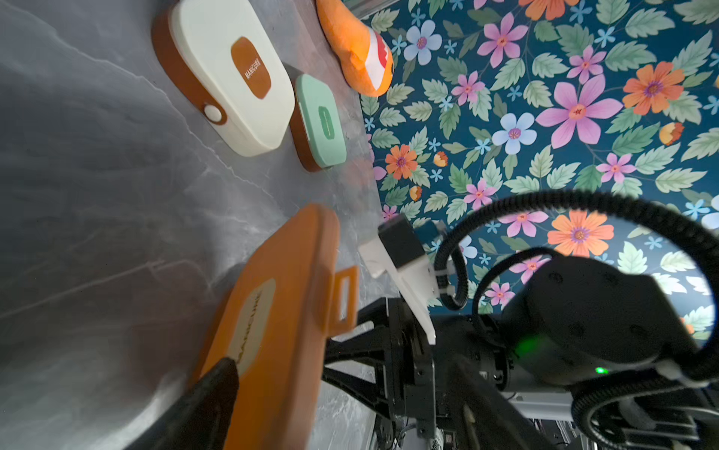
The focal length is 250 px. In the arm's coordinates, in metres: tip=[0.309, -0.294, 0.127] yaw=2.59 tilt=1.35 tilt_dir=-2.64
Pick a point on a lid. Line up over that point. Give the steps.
Lid: at (315, 99)
Where the gripper would land: (155, 375)
Offset right in the picture ≈ 0.064 m
Offset up in the picture ≈ 0.295 m
Picture right, in the arm's axes = (cos(yaw), sin(yaw)) = (cos(2.59), sin(2.59)) = (-0.852, 0.524)
Picture up, in the arm's axes = (-sin(yaw), cos(yaw)) = (-0.524, -0.852)
Move = offset right · picture right + offset up · picture up = 0.064 · (-0.852, 0.524) + 0.295 · (-0.524, -0.852) = (-0.209, -0.218) m
New position = tip + move = (0.309, -0.294) + (-0.209, -0.218) = (0.100, -0.512) m
Length of the move = √((-0.209)² + (-0.218)²) = 0.302 m
Already lined up (within 0.02 m)? 0.302 ≥ 0.02, so no
